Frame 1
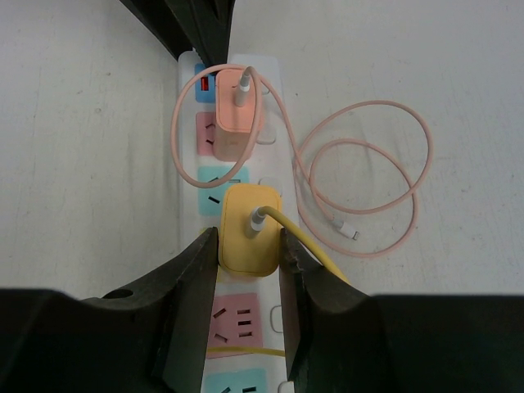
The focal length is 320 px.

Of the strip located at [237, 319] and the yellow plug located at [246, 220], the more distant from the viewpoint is the strip.
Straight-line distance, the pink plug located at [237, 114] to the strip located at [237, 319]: 11.8 cm.
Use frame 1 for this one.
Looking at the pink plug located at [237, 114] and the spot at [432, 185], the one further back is the spot at [432, 185].
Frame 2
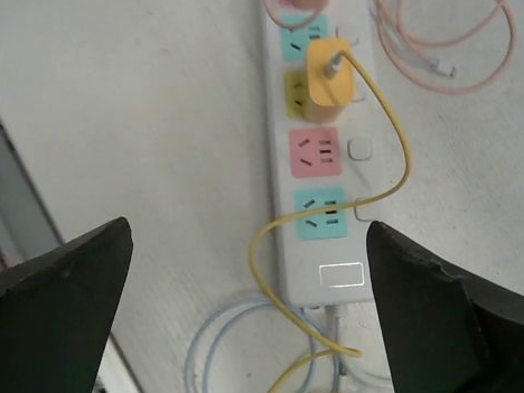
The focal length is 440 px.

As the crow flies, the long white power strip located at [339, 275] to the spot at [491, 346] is 22.5 cm.
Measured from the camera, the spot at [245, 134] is 33.2 cm away.
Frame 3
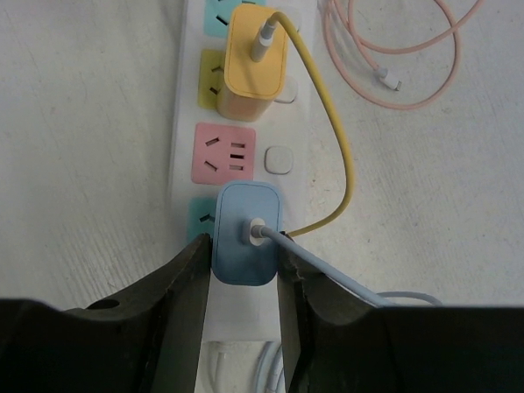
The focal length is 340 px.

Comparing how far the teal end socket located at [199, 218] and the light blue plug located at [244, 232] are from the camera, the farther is the teal end socket.
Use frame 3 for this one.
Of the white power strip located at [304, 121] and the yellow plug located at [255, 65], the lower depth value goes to the yellow plug.
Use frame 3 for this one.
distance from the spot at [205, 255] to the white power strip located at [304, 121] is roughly 11.7 cm
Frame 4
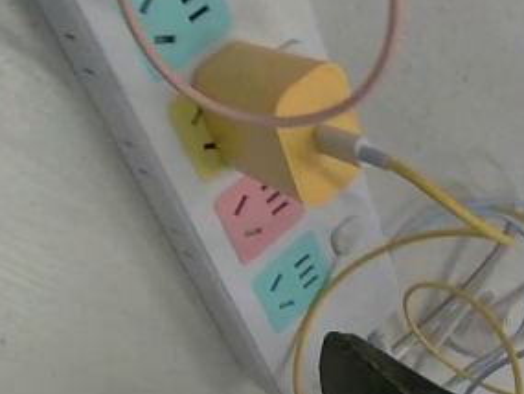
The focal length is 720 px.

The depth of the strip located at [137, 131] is 23.5 cm.
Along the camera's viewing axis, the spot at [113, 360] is 29.2 cm out.
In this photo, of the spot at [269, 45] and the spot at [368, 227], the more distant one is the spot at [368, 227].
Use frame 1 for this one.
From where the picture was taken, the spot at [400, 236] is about 25.7 cm away.
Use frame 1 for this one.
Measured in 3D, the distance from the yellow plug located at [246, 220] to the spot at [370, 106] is 20.8 cm.
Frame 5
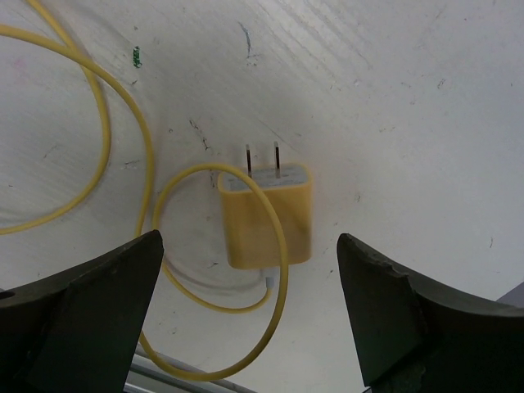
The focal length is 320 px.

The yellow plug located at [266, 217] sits 14.0 cm from the camera.
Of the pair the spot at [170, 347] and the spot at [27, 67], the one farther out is the spot at [170, 347].
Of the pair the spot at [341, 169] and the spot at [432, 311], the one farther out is the spot at [341, 169].
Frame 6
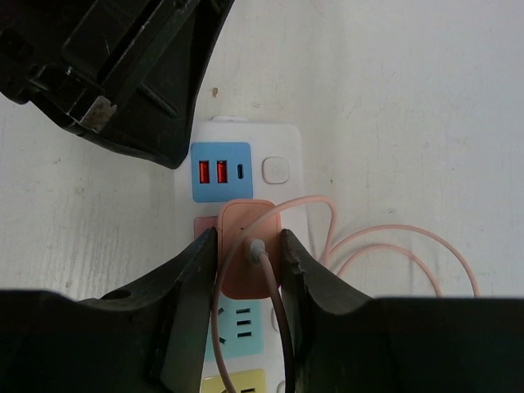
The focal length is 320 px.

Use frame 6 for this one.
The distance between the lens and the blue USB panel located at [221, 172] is 17.4 cm.
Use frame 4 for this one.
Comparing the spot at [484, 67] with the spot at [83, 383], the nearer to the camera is the spot at [83, 383].
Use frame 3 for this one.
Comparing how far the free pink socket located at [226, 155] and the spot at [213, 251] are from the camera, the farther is the free pink socket located at [226, 155].
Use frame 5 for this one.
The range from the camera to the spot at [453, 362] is 6.1 cm.
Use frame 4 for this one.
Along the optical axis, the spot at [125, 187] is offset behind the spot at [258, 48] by 3.7 cm.
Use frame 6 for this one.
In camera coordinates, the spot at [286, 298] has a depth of 11.2 cm.
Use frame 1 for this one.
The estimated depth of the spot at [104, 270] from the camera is 21.0 cm.
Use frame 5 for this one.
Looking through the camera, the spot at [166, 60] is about 13.1 cm away.
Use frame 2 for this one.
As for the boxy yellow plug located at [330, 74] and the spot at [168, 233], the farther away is the spot at [168, 233].
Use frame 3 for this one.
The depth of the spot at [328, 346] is 4.8 cm.
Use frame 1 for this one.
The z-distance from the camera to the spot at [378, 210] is 26.0 cm.
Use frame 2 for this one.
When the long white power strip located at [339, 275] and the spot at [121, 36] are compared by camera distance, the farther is the spot at [121, 36].
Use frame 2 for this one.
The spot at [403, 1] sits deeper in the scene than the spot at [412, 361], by 23.9 cm.
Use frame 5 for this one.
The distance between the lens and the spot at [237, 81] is 13.8 cm.
